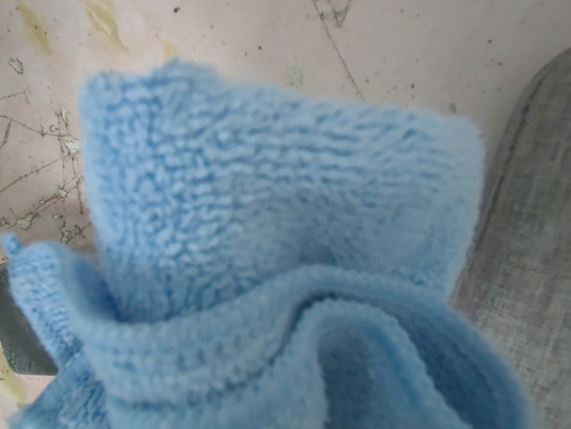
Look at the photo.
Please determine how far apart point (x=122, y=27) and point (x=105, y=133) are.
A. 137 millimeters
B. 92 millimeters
A. 137 millimeters
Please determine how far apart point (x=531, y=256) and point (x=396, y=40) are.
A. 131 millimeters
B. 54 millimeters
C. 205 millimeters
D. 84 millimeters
D. 84 millimeters
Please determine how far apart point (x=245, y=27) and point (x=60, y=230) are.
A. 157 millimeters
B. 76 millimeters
A. 157 millimeters
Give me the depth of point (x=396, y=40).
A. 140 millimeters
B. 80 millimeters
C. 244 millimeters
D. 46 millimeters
A. 140 millimeters
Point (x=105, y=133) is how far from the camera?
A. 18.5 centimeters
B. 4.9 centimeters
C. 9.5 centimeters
B. 4.9 centimeters
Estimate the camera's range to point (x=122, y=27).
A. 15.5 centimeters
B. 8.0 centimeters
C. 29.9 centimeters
A. 15.5 centimeters
